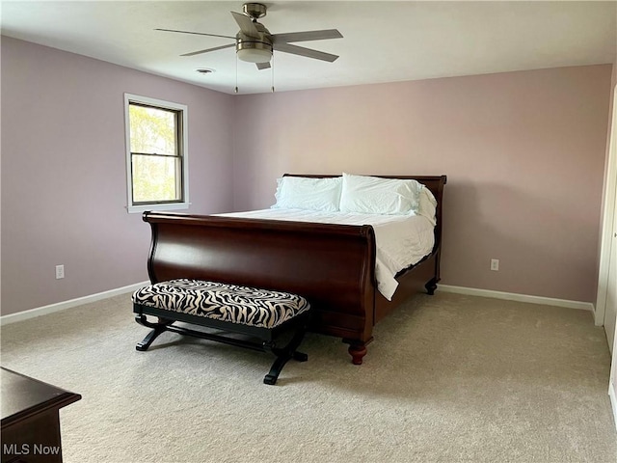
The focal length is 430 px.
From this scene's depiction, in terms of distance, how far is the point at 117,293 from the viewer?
14.3ft

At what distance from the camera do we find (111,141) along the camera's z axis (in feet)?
13.8

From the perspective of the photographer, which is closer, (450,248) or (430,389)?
(430,389)

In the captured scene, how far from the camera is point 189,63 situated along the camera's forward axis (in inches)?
161

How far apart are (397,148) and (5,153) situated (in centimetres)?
361

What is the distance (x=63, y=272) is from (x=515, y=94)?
4.48 m

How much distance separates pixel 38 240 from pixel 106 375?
1.68 m

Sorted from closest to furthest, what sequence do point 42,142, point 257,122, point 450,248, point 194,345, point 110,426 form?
point 110,426, point 194,345, point 42,142, point 450,248, point 257,122

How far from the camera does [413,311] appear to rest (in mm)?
3932

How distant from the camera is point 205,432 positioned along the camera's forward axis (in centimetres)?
203

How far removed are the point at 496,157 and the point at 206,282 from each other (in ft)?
9.99

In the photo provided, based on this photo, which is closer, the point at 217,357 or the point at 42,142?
the point at 217,357

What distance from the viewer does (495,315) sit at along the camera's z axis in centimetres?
381

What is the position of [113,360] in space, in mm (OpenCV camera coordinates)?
(-1262, 832, 2811)

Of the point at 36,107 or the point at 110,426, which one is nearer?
the point at 110,426

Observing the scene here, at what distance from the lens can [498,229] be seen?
4.35 meters

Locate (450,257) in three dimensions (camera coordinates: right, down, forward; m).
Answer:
(1.50, 0.27, 4.59)

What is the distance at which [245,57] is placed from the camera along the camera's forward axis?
2.65 metres

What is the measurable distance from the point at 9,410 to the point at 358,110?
4.55 m

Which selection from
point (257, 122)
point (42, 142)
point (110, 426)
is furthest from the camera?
point (257, 122)

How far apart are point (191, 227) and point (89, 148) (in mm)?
1524

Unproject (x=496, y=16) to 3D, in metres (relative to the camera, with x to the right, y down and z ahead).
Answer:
(1.19, -1.36, 2.76)

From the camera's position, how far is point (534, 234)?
4.20 metres
